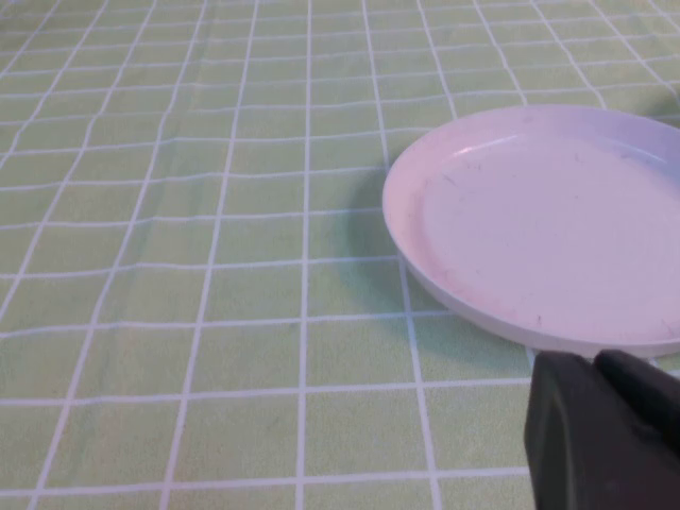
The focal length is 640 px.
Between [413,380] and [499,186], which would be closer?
[413,380]

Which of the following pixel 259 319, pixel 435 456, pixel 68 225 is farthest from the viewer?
pixel 68 225

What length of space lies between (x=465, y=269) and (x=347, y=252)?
0.194 feet

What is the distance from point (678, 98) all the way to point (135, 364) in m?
0.37

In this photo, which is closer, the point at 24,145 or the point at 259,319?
the point at 259,319

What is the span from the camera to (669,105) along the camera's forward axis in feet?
1.35

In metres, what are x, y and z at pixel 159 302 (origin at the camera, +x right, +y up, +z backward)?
(-0.083, -0.018, -0.305)

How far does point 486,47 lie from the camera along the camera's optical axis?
49.0 centimetres

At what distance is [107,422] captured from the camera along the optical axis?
25.7 cm

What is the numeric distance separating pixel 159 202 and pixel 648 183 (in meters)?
0.27

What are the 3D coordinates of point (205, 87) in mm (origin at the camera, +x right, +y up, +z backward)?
(-94, 127, -466)

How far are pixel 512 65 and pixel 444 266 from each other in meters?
0.23

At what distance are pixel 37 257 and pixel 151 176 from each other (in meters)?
0.08

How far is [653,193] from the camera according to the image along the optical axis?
1.120 ft

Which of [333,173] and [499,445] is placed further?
[333,173]

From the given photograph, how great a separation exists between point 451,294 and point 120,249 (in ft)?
0.57

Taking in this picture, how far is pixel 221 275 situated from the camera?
0.32m

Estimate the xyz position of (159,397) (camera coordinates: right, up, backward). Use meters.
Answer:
(-0.072, -0.055, -0.264)

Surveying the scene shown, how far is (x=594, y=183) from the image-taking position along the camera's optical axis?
13.81 inches

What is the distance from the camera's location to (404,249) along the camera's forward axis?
0.963ft

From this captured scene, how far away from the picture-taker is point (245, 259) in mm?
324

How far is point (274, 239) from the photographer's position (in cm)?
33.4

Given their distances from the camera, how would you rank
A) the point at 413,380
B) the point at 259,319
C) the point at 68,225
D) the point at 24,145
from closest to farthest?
the point at 413,380, the point at 259,319, the point at 68,225, the point at 24,145
